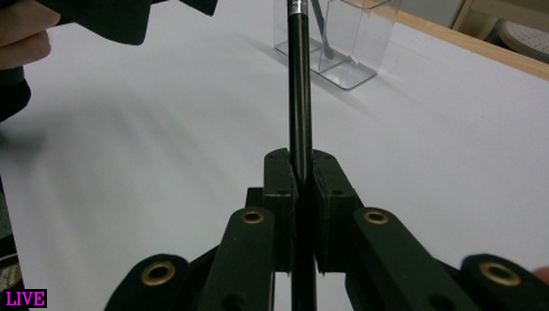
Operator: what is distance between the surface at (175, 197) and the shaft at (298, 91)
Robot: 16.3 centimetres
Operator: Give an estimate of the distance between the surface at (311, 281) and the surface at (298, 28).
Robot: 7.6 centimetres
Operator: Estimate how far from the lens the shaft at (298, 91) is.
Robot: 8.2 centimetres
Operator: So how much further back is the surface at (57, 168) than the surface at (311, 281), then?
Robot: 14.9 centimetres
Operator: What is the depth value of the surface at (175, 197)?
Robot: 21.3 centimetres
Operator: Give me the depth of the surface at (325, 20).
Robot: 27.6 centimetres
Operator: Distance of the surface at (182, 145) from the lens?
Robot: 24.9 centimetres
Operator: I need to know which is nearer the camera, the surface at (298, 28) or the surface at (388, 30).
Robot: the surface at (298, 28)
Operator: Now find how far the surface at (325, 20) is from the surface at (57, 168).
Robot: 27.5 centimetres
